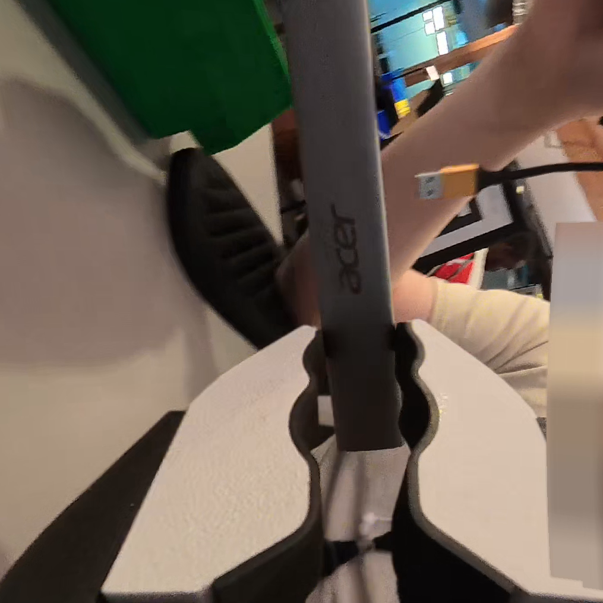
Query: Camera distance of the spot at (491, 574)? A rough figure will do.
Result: 0.06 m from the camera.
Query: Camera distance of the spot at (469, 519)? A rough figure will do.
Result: 0.07 m from the camera.
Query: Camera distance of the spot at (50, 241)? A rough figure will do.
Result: 0.23 m from the camera.
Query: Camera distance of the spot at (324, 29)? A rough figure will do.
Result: 0.12 m from the camera.
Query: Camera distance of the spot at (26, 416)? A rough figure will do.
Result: 0.18 m from the camera.
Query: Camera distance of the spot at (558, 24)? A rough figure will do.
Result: 0.25 m from the camera.
